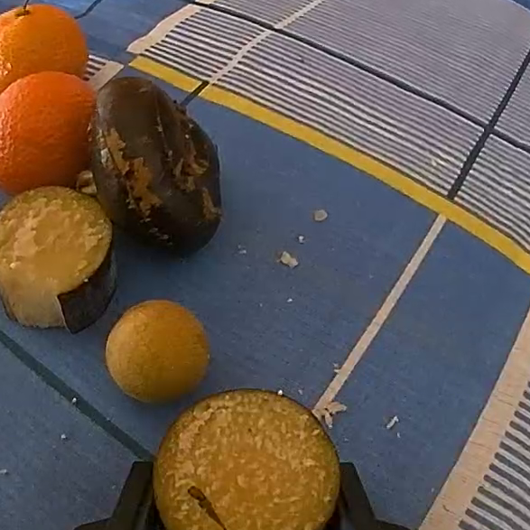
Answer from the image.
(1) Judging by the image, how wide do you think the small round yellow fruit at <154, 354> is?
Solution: Maybe 2.3 centimetres.
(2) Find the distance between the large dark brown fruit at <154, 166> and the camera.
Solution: Approximately 12.2 centimetres.
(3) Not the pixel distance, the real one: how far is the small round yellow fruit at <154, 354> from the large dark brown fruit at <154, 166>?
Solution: Somewhere around 4.3 centimetres.
